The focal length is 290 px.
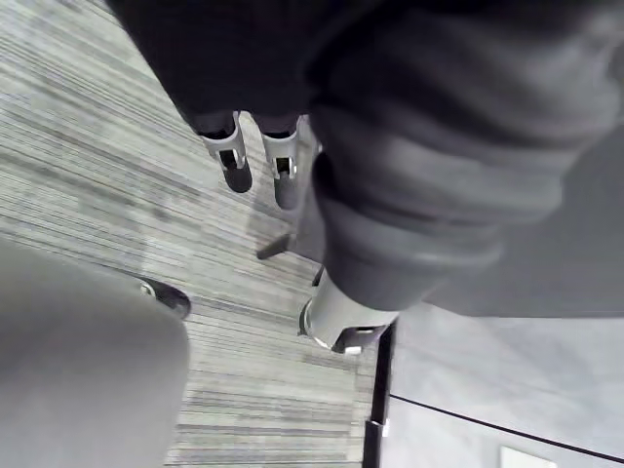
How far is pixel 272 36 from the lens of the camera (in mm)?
56

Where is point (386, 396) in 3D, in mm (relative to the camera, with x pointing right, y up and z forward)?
(176, -404, 789)

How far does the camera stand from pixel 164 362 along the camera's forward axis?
0.142 metres

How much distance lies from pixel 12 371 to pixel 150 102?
63.7cm

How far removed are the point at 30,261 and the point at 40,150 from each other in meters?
0.512

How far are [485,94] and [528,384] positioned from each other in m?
0.674

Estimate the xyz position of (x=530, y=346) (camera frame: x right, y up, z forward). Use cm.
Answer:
(39.8, -19.3, 56.1)

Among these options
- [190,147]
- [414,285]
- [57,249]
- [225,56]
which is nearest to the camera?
[225,56]

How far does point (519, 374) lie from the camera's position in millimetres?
563

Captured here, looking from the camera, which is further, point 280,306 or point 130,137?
point 280,306

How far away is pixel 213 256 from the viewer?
0.616m

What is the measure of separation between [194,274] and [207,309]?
0.249 feet

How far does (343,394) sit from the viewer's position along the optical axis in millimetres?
781

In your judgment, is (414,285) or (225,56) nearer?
(225,56)

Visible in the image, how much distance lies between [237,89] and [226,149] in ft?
0.274

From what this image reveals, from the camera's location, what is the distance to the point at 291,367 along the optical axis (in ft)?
2.298

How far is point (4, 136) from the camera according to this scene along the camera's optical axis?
45.4 cm

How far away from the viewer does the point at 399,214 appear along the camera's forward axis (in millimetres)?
70

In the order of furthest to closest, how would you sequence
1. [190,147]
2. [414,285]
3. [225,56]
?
[190,147] → [414,285] → [225,56]

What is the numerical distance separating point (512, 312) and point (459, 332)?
139 millimetres

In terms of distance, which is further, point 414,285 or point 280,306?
point 280,306

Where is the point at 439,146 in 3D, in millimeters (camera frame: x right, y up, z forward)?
(24, 20, 60)

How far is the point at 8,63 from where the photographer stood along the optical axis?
46.5 cm
